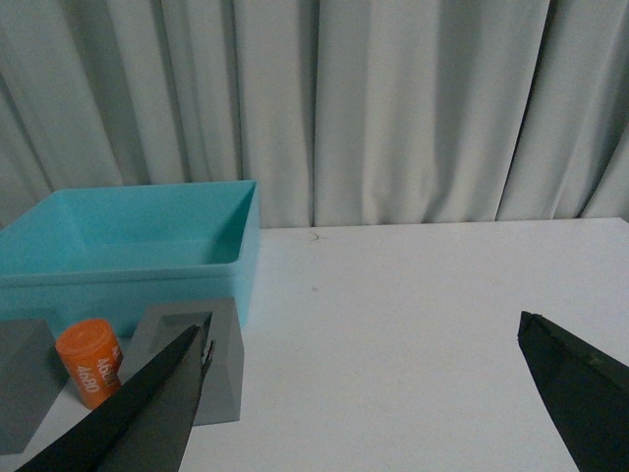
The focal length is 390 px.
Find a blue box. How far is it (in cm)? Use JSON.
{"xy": [94, 253], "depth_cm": 63.7}
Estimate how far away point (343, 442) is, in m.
0.354
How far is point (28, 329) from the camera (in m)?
0.366
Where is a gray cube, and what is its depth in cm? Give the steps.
Pixel: (33, 374)
Edge pixels: (33, 320), (33, 434)
Size in pixels = 434 - 320 = 114 px
Physical size ≈ 10.6 cm
Depth = focal length · physical size / size in pixels = 390 · 10.6 / 114 = 36.3 cm
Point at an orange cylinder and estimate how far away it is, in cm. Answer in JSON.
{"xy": [88, 348], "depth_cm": 34.7}
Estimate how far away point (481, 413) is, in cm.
37.5
